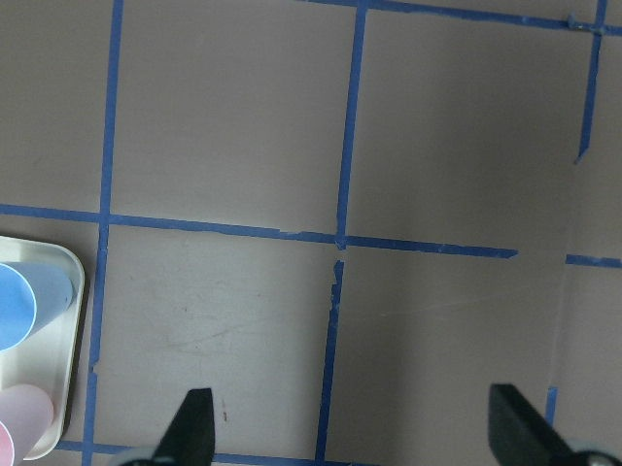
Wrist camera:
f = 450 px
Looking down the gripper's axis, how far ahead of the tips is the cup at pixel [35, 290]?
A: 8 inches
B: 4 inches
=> A: 8 inches
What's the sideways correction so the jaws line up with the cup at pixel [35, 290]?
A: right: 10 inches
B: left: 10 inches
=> B: left: 10 inches
